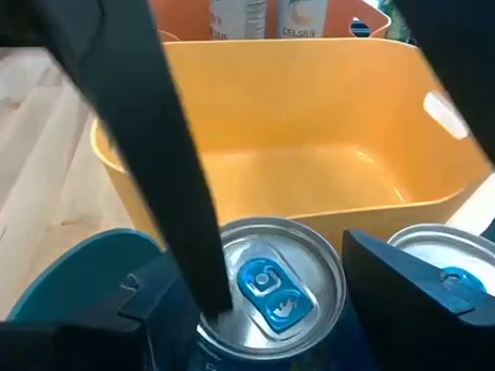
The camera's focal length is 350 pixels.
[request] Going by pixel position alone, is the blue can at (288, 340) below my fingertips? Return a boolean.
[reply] true
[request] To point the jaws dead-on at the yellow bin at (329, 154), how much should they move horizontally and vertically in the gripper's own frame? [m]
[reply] right: 0.077 metres; down: 0.042 metres
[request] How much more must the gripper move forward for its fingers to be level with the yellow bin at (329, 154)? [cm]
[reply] roughly 27.4 centimetres
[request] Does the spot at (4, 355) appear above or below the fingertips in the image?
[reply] below
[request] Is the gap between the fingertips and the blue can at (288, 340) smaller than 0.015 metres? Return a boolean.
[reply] false
